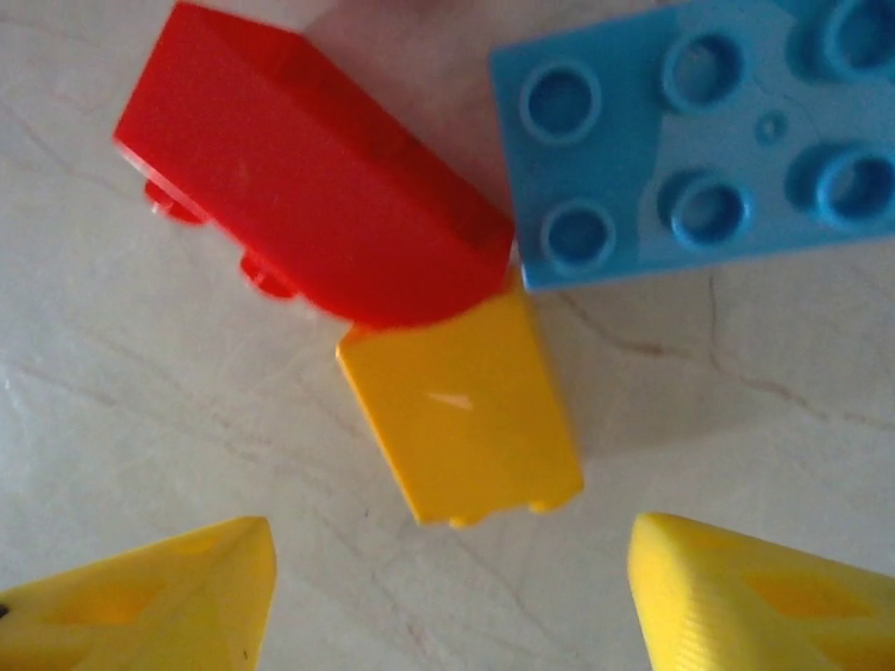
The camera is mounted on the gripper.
Prompt: If the goal is to get the red brick at column 308, row 231 nearer the photo's vertical midline, should I tap its left or right side?
Response: left

Prompt: To push the blue brick at column 699, row 133 off the farther of the photo's left and right edges, which side of it do I poke, left or right?
Response: right

Prompt: If you read the photo like a line of English text, does the blue brick at column 699, row 133 come after or before the middle?
Response: after

